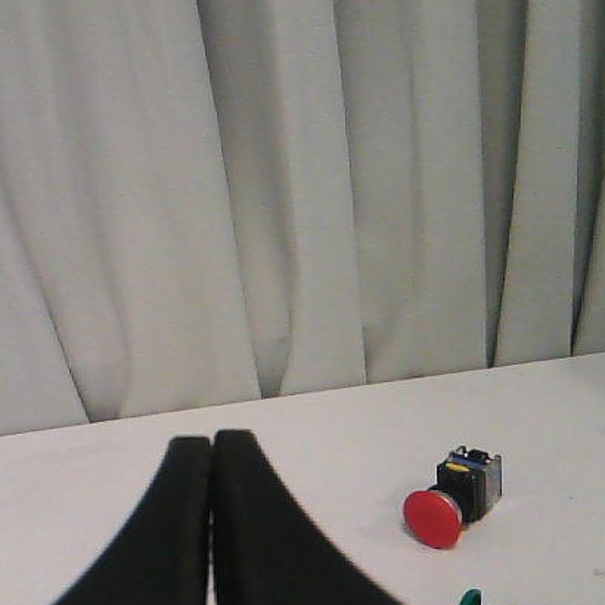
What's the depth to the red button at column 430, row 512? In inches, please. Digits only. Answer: 18.0
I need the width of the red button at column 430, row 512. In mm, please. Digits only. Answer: 36
